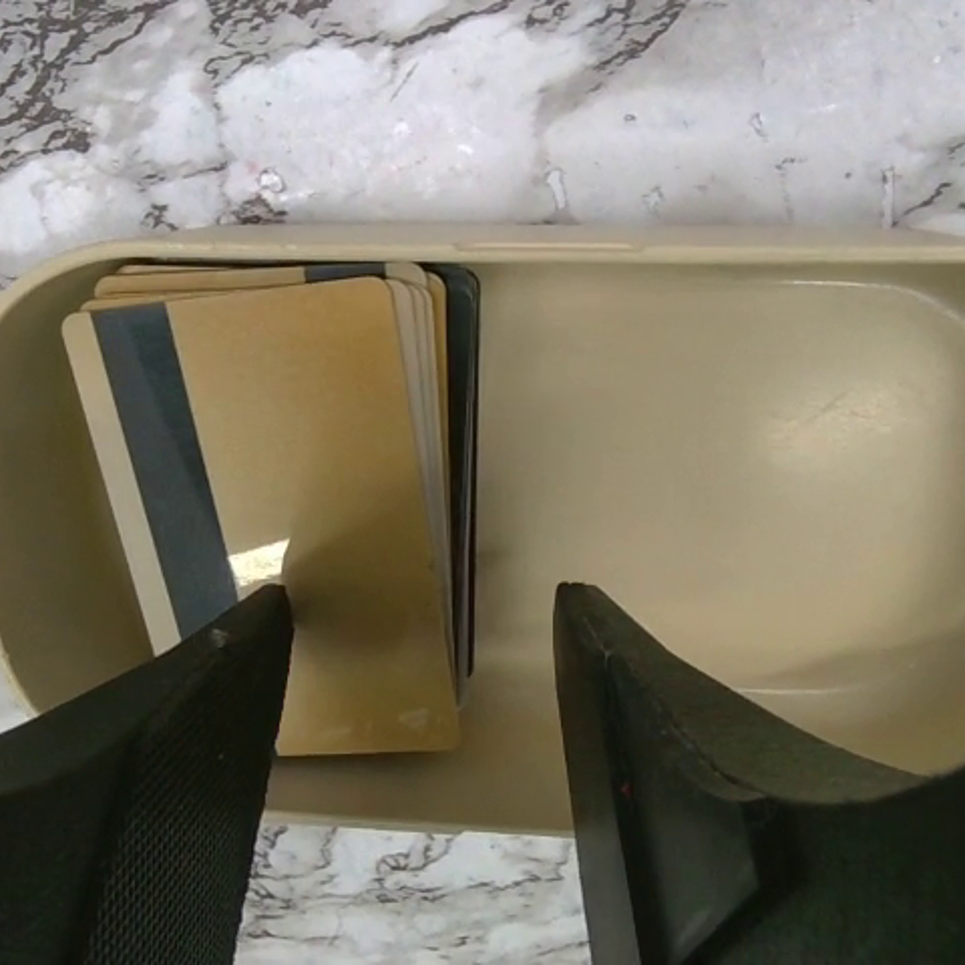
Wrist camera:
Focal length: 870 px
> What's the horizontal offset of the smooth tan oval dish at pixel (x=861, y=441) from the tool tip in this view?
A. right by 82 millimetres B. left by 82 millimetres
A.
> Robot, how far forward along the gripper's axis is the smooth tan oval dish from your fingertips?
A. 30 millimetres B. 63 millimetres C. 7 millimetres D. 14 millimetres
A.
